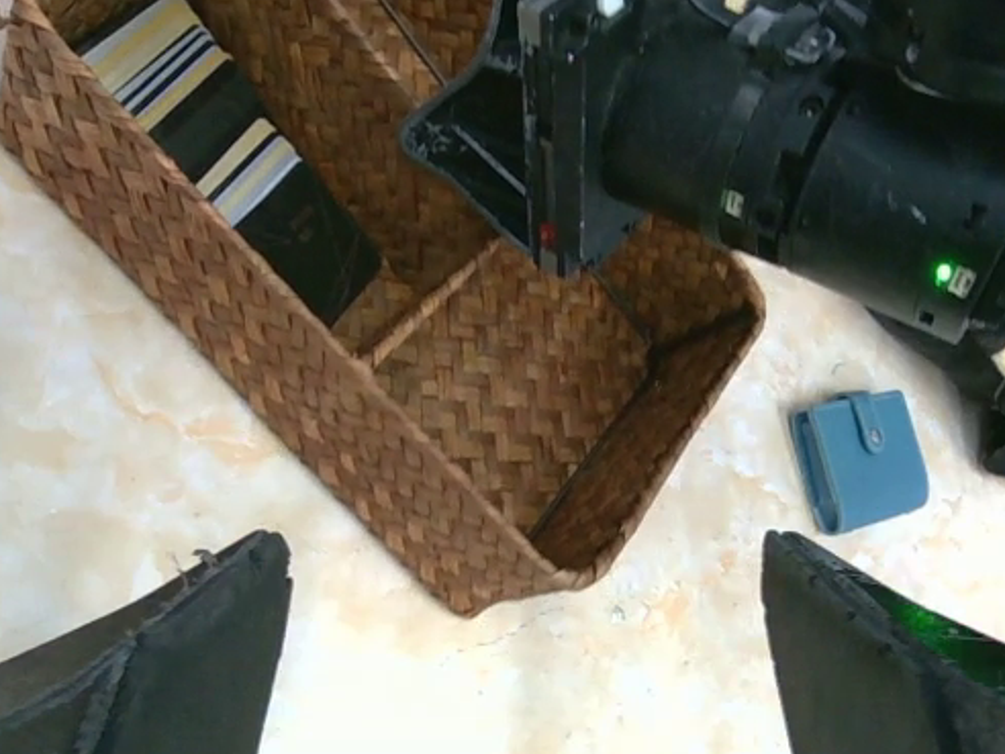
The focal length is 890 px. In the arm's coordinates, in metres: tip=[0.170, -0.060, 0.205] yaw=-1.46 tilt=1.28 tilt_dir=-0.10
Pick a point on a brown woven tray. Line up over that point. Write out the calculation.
Brown woven tray: at (493, 401)
Going straight down, the gripper lands at: (197, 657)
Error right in the image: about 0.116 m
Error up in the image: about 0.122 m
Image right, in the arm's axes = (cos(yaw), sin(yaw)) = (cos(-1.46), sin(-1.46)) = (0.111, -0.994)
Image up, in the arm's axes = (-sin(yaw), cos(yaw)) = (0.994, 0.111)
Move = error right * image right + error up * image up = 0.116 * (0.111, -0.994) + 0.122 * (0.994, 0.111) = (0.134, -0.102) m
New position = tip + move = (0.170, -0.060) + (0.134, -0.102) = (0.304, -0.162) m
Distance to move = sqrt(0.134^2 + (-0.102)^2) = 0.168 m
Lined up already (within 0.02 m)? 0.168 >= 0.02, so no
